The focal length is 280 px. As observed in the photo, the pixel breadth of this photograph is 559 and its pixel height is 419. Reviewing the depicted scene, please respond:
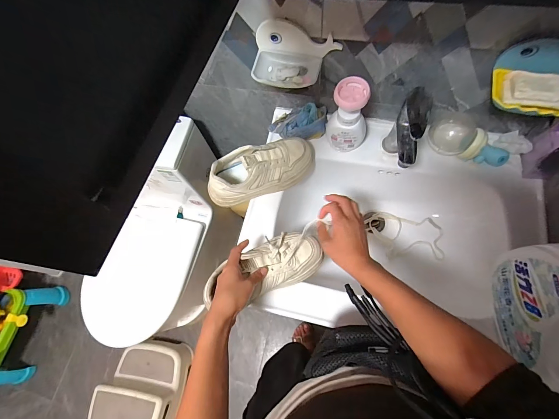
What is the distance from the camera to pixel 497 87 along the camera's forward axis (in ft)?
1.516

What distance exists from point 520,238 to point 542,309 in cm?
21.0

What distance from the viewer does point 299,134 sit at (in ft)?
2.049

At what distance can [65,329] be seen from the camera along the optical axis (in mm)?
1257

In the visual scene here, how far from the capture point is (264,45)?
1.733ft

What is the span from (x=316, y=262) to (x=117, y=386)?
985 mm

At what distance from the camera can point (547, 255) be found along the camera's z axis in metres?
0.386

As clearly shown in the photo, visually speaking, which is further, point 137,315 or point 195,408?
point 137,315

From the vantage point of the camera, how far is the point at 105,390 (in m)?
0.989

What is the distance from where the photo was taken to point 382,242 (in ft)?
2.225

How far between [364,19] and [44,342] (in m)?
1.685

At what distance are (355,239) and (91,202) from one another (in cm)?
35.5

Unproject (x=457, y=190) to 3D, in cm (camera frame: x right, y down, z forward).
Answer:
(39.9, -4.3, 62.3)

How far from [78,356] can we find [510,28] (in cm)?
173.6

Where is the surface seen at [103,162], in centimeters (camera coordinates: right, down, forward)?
(-14.0, -3.7, 22.1)

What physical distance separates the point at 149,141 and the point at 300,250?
1.147 feet

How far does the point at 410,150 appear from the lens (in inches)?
20.27

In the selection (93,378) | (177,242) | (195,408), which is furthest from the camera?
(93,378)

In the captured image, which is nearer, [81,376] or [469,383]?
[469,383]

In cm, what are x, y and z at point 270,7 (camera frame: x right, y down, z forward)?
(-1.5, -34.4, 47.2)

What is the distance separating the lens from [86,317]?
89.7 cm

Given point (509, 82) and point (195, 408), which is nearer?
point (195, 408)

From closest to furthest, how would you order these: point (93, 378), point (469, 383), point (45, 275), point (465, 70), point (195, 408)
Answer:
point (469, 383) → point (195, 408) → point (465, 70) → point (93, 378) → point (45, 275)
